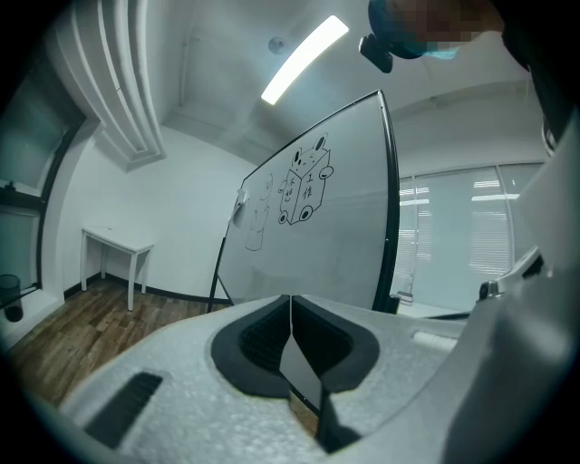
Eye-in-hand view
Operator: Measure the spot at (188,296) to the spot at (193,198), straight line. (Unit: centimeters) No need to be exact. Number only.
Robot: 152
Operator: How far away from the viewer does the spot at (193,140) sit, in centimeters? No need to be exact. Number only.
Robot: 170
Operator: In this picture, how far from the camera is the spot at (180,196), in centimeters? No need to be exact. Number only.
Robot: 167
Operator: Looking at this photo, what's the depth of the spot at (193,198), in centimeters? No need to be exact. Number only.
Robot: 178
